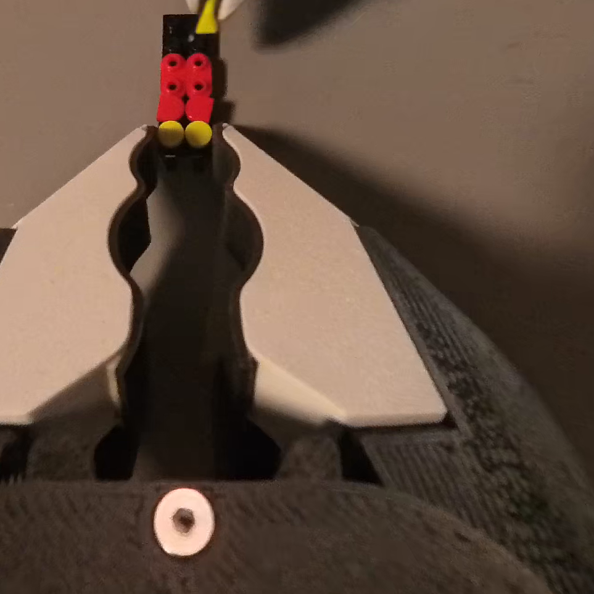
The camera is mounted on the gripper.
[request] What's the camera's distance to the build @ (188, 88)?
[reply] 0.137 meters
[request] point (391, 276) further from lens than the table @ (495, 104)
Write 1 for yes and 0 for no.
[reply] 0
[request] Estimate the distance that separates the table @ (495, 104) and the build @ (188, 88).
[reply] 0.095 meters
